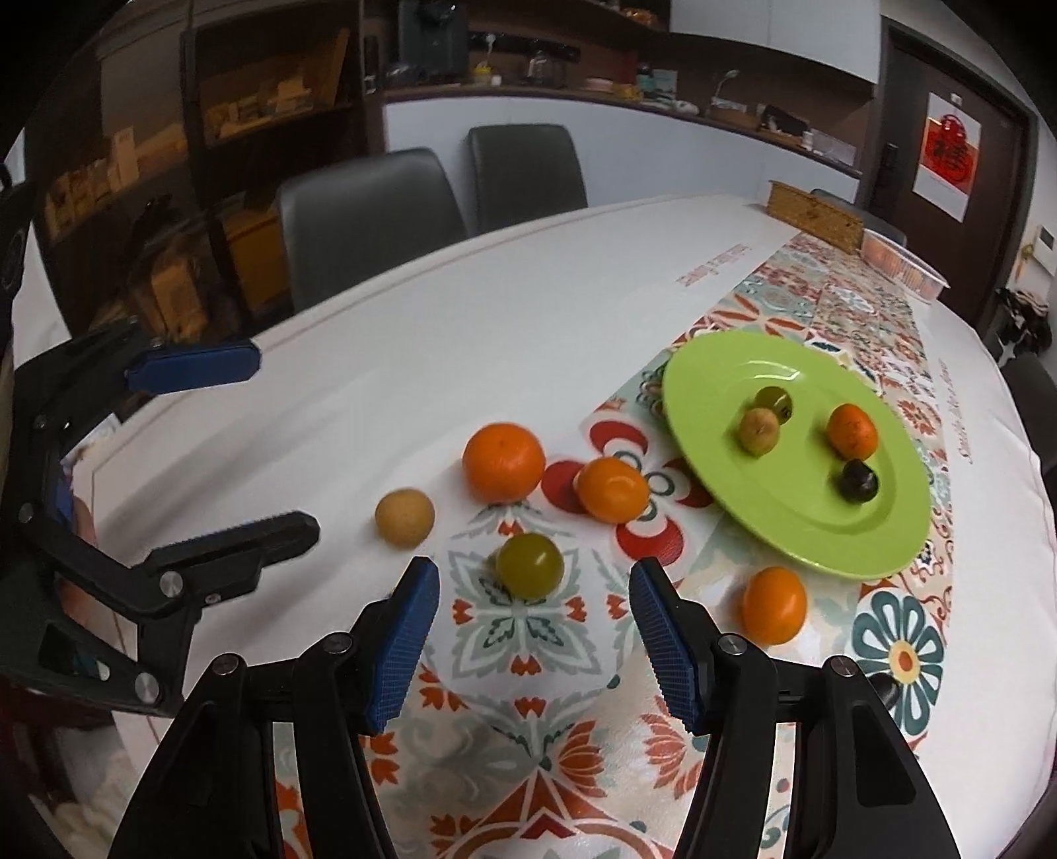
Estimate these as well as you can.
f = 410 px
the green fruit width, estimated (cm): 3
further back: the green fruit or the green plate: green plate
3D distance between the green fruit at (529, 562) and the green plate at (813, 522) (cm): 16
